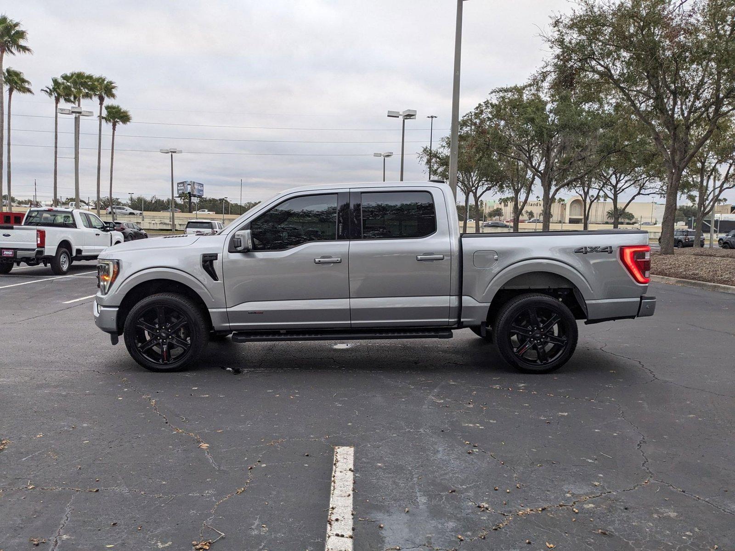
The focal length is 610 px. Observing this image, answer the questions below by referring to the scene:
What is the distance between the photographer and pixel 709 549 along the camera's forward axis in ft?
9.86

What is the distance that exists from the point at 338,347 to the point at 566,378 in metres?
2.89

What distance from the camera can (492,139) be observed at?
32.3 meters

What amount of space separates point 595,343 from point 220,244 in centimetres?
510

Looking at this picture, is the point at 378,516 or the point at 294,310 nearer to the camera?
the point at 378,516

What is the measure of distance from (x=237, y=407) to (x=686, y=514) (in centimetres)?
345

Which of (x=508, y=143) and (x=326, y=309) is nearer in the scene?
(x=326, y=309)

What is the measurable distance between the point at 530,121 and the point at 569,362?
25627 millimetres

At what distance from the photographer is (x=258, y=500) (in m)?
3.48

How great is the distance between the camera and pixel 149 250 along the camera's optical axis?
647 cm

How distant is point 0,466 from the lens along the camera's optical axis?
395 centimetres

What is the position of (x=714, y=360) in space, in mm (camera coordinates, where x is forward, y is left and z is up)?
(7113, -4052, -995)

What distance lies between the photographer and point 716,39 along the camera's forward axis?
19953 millimetres

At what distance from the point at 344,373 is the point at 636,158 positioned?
33118 mm

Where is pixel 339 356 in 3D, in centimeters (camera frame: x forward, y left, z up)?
(737, 34, -97)

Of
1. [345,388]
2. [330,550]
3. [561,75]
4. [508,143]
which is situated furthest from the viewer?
[508,143]

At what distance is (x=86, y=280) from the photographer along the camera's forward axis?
1619cm

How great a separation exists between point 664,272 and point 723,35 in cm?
827

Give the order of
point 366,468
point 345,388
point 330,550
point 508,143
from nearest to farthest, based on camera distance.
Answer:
point 330,550 → point 366,468 → point 345,388 → point 508,143

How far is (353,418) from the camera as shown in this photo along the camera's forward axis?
16.3 feet

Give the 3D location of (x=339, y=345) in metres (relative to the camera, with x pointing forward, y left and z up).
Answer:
(8.00, 0.36, -0.92)

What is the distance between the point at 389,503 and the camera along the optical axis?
345cm

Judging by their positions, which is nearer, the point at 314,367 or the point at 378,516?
the point at 378,516
